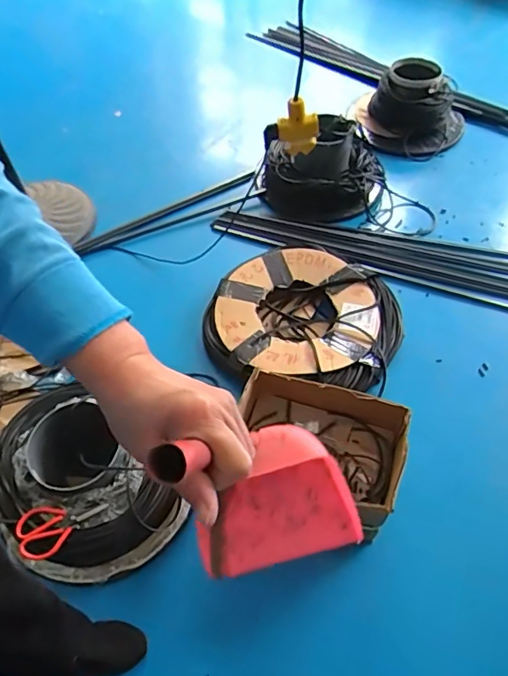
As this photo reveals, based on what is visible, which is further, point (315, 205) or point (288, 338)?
point (315, 205)

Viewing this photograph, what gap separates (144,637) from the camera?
3.303 ft

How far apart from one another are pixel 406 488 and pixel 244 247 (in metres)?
0.914

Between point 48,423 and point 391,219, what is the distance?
1300 millimetres

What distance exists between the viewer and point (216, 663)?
3.308ft

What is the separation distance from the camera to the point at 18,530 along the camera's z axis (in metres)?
0.996

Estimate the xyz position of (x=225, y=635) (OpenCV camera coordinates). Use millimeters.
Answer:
(-60, 629, 1042)

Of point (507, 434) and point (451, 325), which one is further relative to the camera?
point (451, 325)

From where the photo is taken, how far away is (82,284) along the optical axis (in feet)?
1.140

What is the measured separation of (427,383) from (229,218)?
0.870 meters

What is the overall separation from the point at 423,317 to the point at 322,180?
0.585 metres

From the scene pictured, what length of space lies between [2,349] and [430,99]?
1.706 m

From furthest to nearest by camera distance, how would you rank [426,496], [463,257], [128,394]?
[463,257] > [426,496] > [128,394]

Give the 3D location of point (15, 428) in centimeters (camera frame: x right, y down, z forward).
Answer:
(-54.1, 20.8, 114.6)

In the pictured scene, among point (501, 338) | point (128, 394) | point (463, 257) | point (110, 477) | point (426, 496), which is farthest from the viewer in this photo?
point (463, 257)

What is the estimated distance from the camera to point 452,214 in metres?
1.732

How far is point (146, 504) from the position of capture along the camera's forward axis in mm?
1036

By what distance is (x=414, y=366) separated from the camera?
1424 millimetres

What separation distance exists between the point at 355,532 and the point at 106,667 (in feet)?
1.760

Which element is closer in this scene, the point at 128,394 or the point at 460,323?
the point at 128,394

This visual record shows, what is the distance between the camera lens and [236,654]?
102.4 cm

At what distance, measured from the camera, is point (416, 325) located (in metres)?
1.484

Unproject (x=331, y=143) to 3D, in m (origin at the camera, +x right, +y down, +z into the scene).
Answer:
(0.262, -0.656, 1.702)
